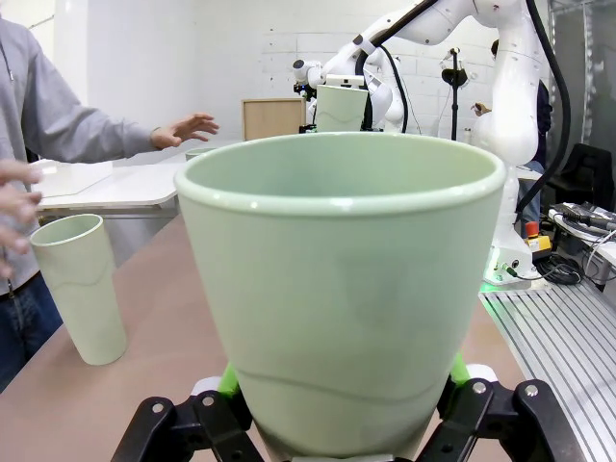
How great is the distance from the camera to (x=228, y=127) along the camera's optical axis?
3.572 meters

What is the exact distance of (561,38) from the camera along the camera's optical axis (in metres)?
2.650

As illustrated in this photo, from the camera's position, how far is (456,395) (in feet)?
0.302

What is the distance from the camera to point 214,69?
3308 mm

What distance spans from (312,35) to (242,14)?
0.772 meters

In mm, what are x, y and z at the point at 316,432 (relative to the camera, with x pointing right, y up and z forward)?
(2, -52, 84)

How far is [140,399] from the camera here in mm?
304

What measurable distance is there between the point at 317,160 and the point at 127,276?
0.533 meters

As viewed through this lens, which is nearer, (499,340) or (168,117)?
(499,340)

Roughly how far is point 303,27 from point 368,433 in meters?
3.826

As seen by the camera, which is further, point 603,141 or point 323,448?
point 603,141

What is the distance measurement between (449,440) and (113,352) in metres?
0.392

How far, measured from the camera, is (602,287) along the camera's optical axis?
0.757 metres

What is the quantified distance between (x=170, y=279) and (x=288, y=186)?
47.9 centimetres

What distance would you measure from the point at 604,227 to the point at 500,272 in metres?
0.479

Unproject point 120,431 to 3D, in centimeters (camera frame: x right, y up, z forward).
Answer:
(-17.8, -18.5, 26.3)

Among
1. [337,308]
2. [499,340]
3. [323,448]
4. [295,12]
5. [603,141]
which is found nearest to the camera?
[337,308]

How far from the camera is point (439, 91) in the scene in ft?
10.158

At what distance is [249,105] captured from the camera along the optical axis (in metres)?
2.200

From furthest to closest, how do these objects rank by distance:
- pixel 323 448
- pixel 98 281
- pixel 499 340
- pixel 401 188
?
pixel 499 340
pixel 98 281
pixel 401 188
pixel 323 448

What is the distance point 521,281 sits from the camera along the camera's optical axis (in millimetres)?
750

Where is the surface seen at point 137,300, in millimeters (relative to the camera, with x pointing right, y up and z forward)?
(-256, -95, 475)

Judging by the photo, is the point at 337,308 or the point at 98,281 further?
the point at 98,281
